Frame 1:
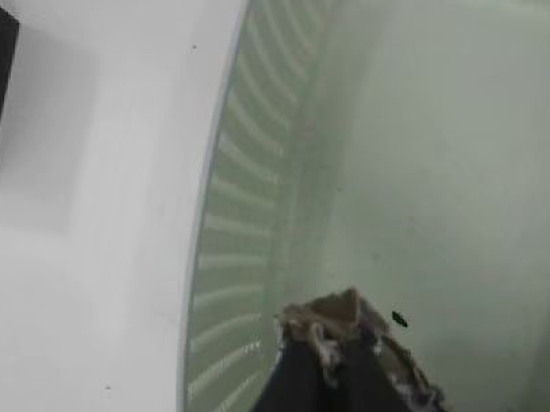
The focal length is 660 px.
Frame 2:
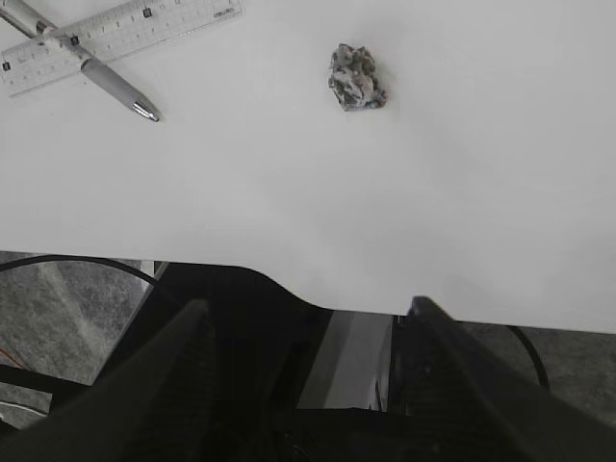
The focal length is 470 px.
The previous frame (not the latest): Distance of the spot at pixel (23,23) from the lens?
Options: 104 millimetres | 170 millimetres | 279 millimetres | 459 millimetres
279 millimetres
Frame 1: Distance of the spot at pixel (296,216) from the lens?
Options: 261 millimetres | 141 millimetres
261 millimetres
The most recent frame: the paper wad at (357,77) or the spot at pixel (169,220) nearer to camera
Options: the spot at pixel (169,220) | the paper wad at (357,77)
the paper wad at (357,77)
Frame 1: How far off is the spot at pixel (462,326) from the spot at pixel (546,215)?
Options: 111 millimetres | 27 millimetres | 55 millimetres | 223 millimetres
55 millimetres
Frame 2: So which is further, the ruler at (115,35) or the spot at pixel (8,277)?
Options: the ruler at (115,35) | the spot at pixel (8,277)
the spot at pixel (8,277)
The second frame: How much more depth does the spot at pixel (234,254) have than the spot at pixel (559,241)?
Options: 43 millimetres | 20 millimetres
43 millimetres
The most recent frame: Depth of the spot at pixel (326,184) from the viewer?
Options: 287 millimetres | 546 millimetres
287 millimetres
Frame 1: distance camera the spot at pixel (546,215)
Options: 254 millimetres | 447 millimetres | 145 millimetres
254 millimetres
